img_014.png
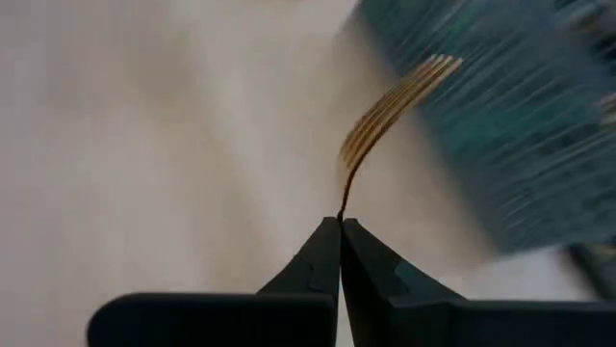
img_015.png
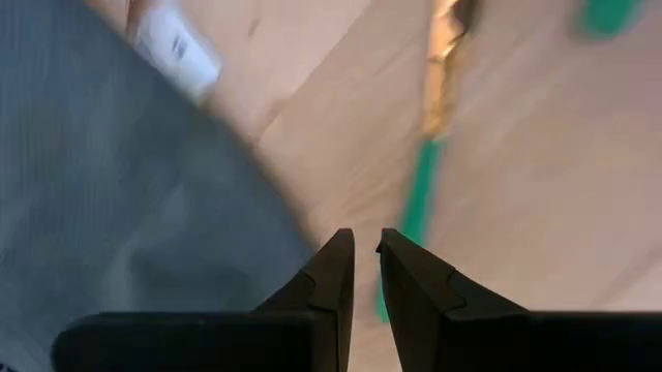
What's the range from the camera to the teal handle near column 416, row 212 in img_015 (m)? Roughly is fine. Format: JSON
{"answer_m": 0.18}
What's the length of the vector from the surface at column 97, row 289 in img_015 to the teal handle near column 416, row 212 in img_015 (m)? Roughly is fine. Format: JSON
{"answer_m": 0.19}
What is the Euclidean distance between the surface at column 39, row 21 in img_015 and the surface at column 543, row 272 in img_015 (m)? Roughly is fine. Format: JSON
{"answer_m": 0.30}
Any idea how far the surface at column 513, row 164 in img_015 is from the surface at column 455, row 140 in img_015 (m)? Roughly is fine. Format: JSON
{"answer_m": 0.03}
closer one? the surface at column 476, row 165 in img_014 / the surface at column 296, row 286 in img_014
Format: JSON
{"answer": "surface at column 296, row 286 in img_014"}
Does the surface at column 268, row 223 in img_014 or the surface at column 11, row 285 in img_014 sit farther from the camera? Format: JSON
{"answer": "surface at column 268, row 223 in img_014"}
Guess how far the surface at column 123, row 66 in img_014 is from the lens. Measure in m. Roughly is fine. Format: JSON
{"answer_m": 0.22}
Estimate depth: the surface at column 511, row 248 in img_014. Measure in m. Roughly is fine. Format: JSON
{"answer_m": 0.28}
